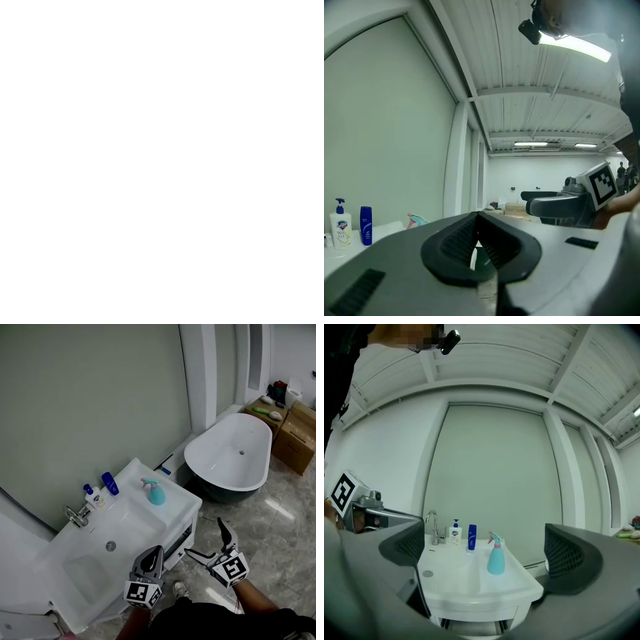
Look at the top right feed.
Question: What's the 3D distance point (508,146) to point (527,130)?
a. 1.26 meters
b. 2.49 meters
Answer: a.

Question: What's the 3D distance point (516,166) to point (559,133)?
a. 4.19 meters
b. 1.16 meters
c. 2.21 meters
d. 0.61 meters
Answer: c.

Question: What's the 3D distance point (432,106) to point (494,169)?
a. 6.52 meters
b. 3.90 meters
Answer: b.

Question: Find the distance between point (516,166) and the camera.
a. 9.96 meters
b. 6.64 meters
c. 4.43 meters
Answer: c.

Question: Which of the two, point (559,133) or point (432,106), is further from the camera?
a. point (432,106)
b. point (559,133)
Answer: b.

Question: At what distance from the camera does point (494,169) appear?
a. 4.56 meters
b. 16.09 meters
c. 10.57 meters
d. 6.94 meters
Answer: a.

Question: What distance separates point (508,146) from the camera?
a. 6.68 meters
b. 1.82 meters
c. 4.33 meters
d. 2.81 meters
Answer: c.

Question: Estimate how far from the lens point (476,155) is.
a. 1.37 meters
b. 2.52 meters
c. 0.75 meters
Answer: b.

